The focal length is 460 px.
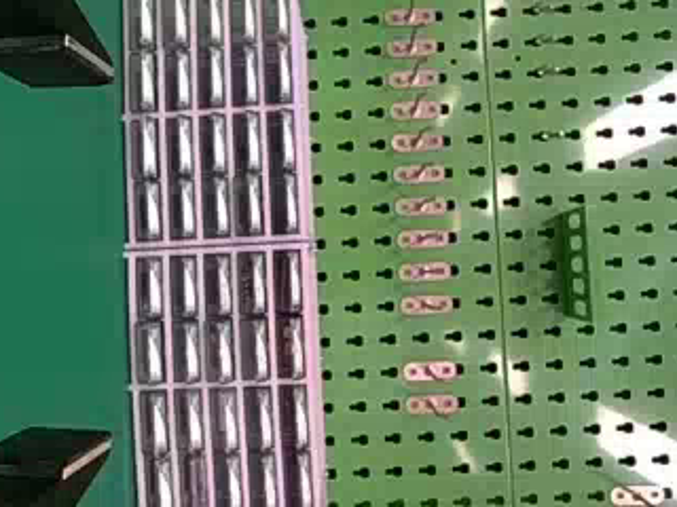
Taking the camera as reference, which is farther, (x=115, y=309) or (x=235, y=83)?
(x=235, y=83)

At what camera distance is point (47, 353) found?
1.319ft

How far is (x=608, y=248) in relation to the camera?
2.263 feet

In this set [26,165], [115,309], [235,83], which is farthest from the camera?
[235,83]

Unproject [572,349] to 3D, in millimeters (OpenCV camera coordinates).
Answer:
(352, 145, 684)

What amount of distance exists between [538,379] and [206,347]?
1.593 feet

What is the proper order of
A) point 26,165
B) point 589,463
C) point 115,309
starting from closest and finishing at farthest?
point 26,165
point 115,309
point 589,463

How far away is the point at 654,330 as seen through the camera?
688 millimetres

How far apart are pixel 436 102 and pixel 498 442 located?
1.728 ft

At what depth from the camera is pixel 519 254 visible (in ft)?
2.27

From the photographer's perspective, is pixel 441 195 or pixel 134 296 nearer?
pixel 134 296

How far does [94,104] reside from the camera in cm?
50.5

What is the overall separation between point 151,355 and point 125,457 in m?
0.12

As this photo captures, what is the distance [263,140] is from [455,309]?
0.38 m

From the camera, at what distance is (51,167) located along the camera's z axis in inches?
16.76

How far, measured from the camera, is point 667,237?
68.8 centimetres

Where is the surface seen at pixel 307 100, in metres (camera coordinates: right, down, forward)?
(-0.047, -0.235, 0.700)

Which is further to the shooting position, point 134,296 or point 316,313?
point 316,313

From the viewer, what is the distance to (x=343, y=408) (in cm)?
68.9

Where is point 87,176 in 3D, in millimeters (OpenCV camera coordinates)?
(-267, -82, 483)

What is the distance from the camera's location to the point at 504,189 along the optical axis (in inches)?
27.53

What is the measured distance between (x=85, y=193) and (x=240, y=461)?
35.0 cm

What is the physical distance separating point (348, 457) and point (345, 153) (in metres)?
0.46
